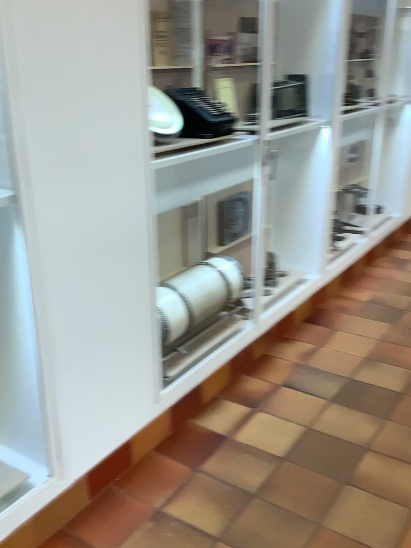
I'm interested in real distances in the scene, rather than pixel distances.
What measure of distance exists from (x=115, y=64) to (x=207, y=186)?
49.3 inches

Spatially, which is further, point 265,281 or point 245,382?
point 265,281

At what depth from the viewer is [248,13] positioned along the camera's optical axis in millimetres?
3321

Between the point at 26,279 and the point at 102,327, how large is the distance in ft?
1.17

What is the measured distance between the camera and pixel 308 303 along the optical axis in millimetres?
3704

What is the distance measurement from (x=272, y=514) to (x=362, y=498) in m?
0.34

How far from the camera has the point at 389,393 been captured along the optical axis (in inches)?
108

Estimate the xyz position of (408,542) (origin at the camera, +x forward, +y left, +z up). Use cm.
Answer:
(189, -67, -88)

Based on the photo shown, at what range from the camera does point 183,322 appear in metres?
2.63

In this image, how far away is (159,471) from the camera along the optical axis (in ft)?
7.29

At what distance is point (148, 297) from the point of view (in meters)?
2.14

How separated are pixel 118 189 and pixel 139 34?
0.50 meters

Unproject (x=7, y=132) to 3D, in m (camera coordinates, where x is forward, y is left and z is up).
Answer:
(1.60, 0.55, 0.39)

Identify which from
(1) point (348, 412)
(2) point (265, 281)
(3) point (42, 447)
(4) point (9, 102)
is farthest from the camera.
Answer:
(2) point (265, 281)

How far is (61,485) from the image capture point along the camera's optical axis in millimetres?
1987

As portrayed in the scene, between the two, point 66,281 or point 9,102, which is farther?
point 66,281

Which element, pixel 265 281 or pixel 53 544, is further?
pixel 265 281

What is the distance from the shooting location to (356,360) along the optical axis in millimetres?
3045

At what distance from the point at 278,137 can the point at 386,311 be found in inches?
50.2

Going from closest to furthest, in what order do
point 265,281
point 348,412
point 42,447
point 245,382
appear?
1. point 42,447
2. point 348,412
3. point 245,382
4. point 265,281

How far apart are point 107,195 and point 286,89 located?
1.74 m

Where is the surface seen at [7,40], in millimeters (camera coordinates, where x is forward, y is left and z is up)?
(1537, 529, 623)

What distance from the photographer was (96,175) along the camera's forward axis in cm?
186
